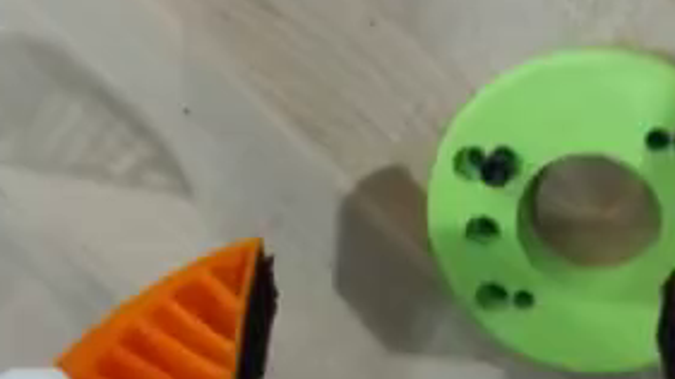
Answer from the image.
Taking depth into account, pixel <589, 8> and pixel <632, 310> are 83 millimeters apart.
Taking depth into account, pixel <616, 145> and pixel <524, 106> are 26 millimeters apart.
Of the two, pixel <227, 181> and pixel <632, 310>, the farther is pixel <227, 181>.
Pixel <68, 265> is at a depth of 317 millimeters.
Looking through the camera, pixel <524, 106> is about 227 millimeters away.
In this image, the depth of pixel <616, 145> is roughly 219 millimeters.
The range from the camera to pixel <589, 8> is 234 millimeters.
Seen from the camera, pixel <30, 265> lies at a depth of 323 millimeters.
